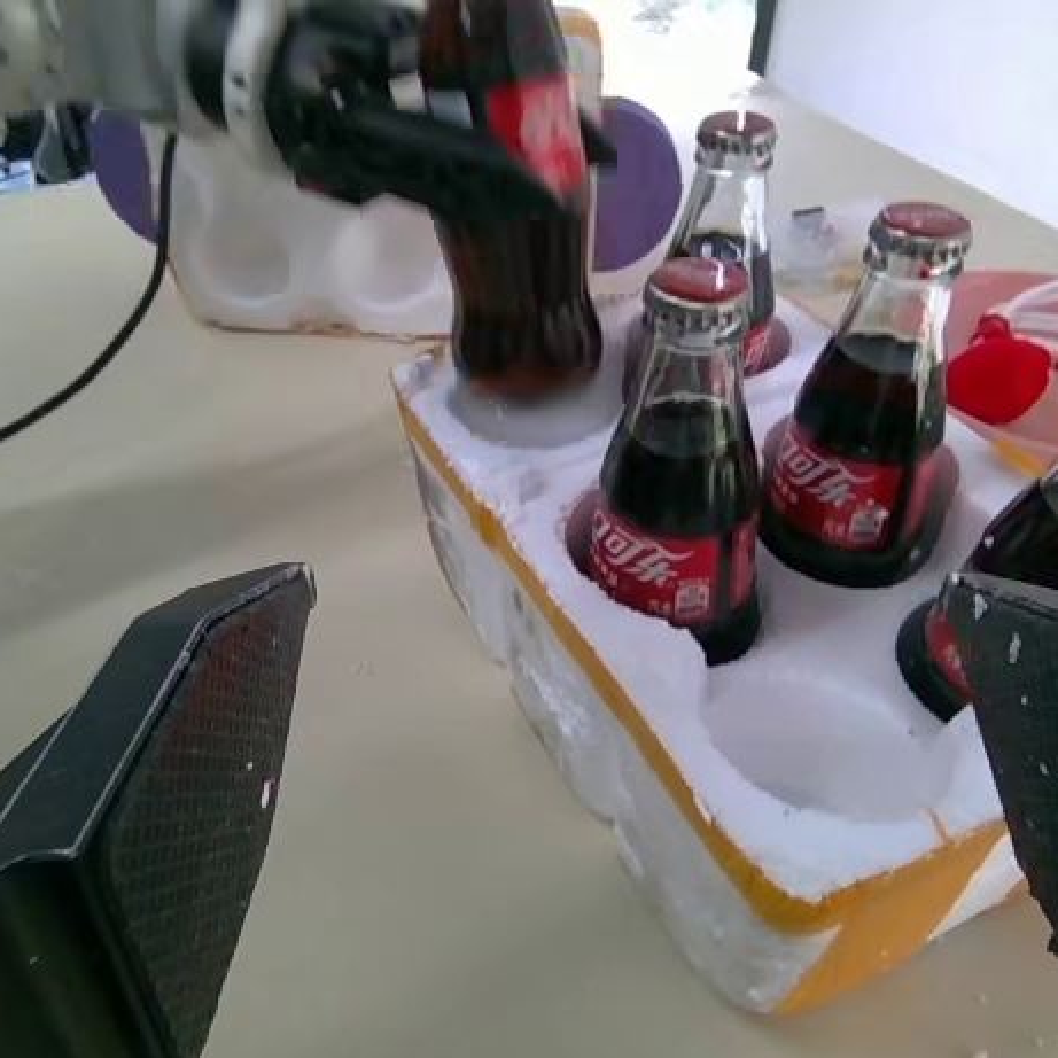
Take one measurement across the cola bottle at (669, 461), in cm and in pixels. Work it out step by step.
True size ≈ 4.4 cm
Endpoints: (605, 462), (756, 460)
Size in the image = sqrt((756 - 605)^2 + (462 - 460)^2) = 151 px
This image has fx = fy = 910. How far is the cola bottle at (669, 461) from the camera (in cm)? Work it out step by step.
Depth = focal length * true size / size in the image = 910 * 4.4 / 151 = 26.5 cm
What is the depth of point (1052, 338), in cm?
53.1
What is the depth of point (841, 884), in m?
0.20
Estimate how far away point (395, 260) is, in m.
0.53
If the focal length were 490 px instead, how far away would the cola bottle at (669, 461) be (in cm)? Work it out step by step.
Depth = focal length * true size / size in the image = 490 * 4.4 / 151 = 14.3 cm
